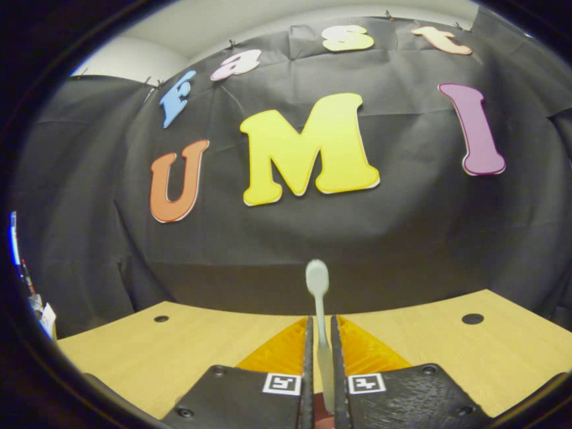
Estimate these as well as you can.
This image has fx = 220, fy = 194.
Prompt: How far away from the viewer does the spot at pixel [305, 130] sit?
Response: That's 52.5 cm.

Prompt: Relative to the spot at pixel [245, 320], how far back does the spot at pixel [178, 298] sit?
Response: 14.5 cm more distance.

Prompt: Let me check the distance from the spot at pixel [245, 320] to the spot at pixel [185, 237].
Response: Close to 34.8 cm.

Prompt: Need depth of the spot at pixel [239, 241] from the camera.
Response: Depth: 57.2 cm.

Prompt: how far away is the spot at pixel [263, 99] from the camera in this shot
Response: Estimated at 59.1 cm.

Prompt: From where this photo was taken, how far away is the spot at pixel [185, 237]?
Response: 63.8 cm or so.

